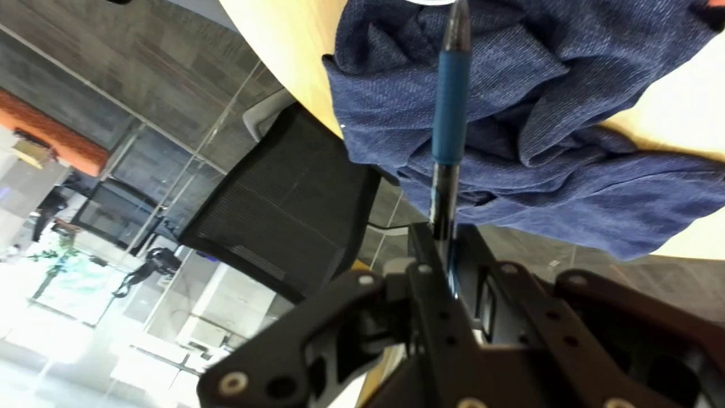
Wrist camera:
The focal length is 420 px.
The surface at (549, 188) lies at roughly 0.51 metres from the camera.
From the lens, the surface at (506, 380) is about 0.09 metres away.
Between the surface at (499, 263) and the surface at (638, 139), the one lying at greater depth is the surface at (638, 139).
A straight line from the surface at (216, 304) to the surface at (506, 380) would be 5.25 metres long.
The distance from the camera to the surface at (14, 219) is 3.89 metres.
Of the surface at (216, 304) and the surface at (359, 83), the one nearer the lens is the surface at (359, 83).
